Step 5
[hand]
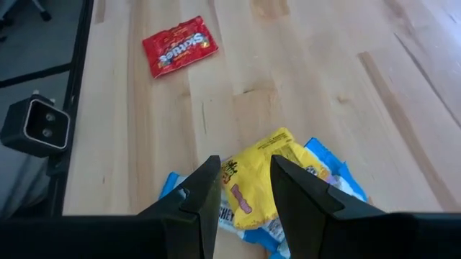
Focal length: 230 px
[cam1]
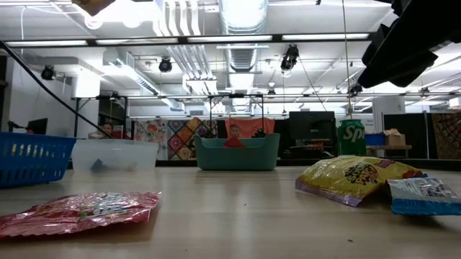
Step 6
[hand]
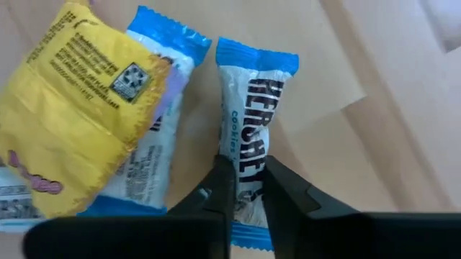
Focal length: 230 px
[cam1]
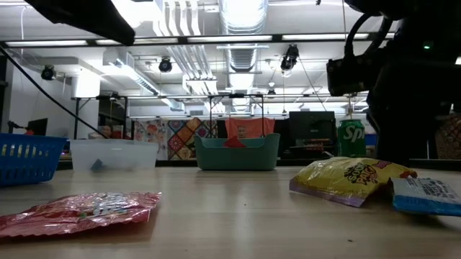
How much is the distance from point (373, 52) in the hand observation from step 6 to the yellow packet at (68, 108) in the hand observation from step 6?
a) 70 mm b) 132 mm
b)
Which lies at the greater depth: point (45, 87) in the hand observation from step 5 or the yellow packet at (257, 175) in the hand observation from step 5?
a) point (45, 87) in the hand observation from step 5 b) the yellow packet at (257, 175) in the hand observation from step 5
a)
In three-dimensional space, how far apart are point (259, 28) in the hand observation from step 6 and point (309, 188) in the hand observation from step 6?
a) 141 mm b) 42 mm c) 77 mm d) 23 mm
c)
